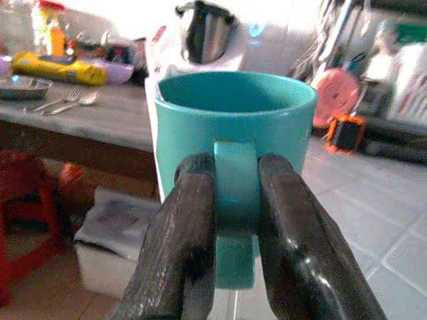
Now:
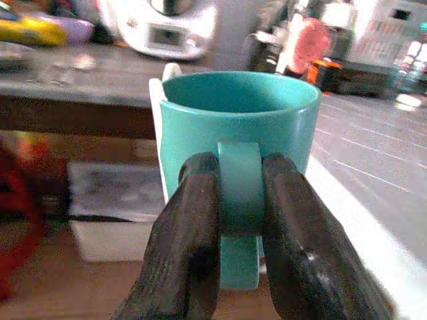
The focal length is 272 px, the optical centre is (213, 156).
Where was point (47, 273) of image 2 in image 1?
[46, 289]
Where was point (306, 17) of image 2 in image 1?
[329, 67]
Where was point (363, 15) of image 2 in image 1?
[406, 69]
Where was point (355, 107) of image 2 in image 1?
[373, 172]
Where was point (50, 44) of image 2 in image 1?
[87, 83]
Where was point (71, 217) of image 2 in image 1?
[76, 240]
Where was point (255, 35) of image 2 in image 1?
hidden
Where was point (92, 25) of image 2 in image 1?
[132, 69]
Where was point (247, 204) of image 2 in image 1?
moved
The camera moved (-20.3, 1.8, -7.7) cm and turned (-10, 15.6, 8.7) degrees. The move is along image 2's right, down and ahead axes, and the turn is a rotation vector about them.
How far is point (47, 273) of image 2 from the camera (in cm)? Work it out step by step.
In image 1: (46, 289)
Lens distortion: small
Corrected for the turn = (46, 289) rotated by (10, -15.6, -8.7) degrees = (-33, 288)
Parallax in x = -33 - 47 = -80 px
Pixels from centre = -33 - 213 = -246 px
Depth = (focal length * move right - pixels from centre * move ahead) / parallax = (272 * (-20.3) - (-246) * (-7.7)) / (-80) = (-5521.6 - 1894.2) / (-80) = -7415.8 / (-80) = 92.7 cm
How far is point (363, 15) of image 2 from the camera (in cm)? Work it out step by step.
In image 1: (406, 69)
Lens distortion: small
Corrected for the turn = (406, 69) rotated by (10, -15.6, -8.7) degrees = (304, 7)
Parallax in x = 304 - 363 = -59 px
Pixels from centre = 304 - 213 = 91 px
Depth = (focal length * move right - pixels from centre * move ahead) / parallax = (272 * (-20.3) - 91 * (-7.7)) / (-59) = (-5521.6 - (-700.7)) / (-59) = -4820.9 / (-59) = 81.7 cm
